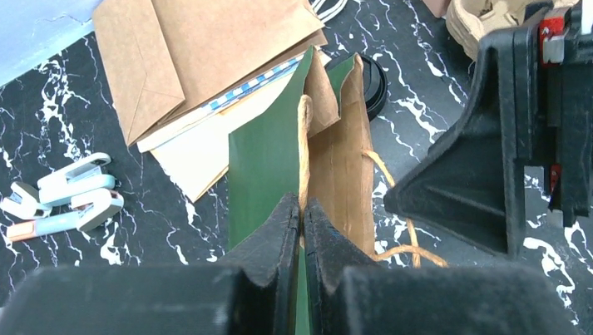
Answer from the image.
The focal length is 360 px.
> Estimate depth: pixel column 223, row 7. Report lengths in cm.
Depth: 49.7 cm.
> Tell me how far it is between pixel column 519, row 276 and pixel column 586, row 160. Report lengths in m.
Straight line: 0.148 m.
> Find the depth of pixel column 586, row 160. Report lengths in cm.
Estimated at 14.2 cm.
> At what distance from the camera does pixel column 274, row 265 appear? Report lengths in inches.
Close to 3.0 in.
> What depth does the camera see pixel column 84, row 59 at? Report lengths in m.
0.576 m, roughly.
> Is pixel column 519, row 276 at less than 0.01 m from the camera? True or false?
False.
